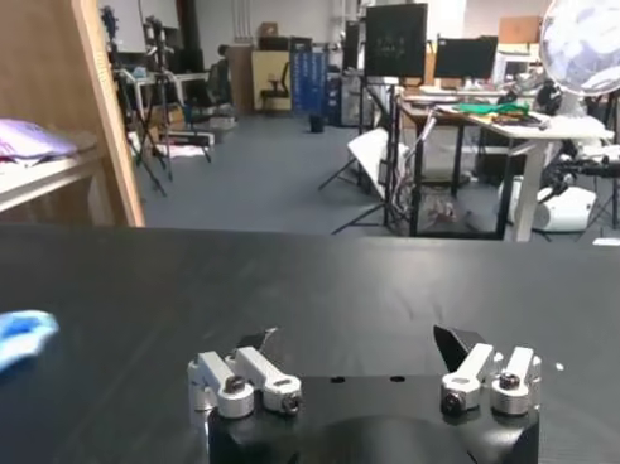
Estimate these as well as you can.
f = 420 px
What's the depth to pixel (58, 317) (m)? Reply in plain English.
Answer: About 0.42 metres from the camera.
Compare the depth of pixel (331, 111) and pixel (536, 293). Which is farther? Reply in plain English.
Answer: Pixel (331, 111) is further.
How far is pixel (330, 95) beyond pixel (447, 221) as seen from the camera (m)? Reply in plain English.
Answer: My estimate is 3.88 metres.
